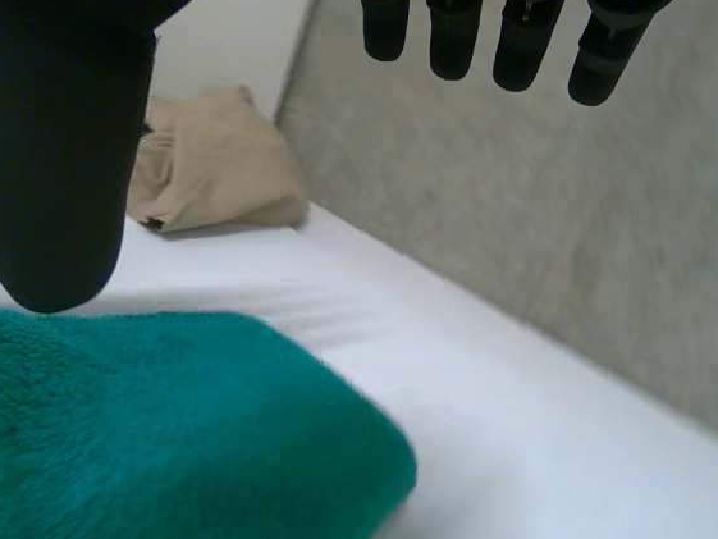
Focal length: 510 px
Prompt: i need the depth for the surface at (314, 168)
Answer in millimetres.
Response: Roughly 891 mm.

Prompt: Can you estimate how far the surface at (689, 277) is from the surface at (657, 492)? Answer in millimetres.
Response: Roughly 275 mm.

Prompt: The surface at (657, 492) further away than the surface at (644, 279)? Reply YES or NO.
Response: NO.

